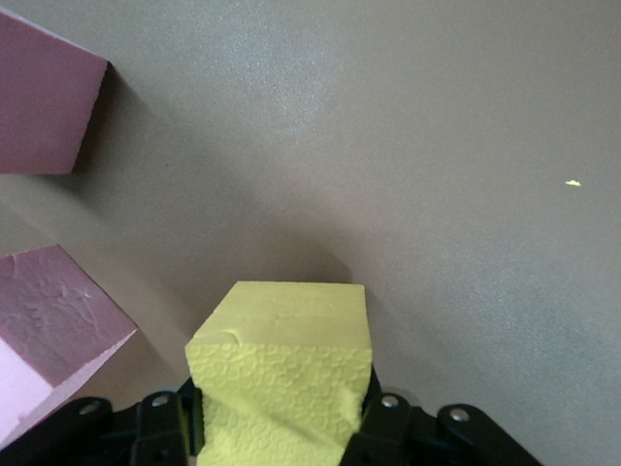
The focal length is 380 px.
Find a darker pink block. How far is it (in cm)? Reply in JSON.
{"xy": [44, 102], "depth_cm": 15.4}
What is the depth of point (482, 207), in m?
0.173
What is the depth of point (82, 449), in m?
0.098
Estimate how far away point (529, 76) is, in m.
0.161
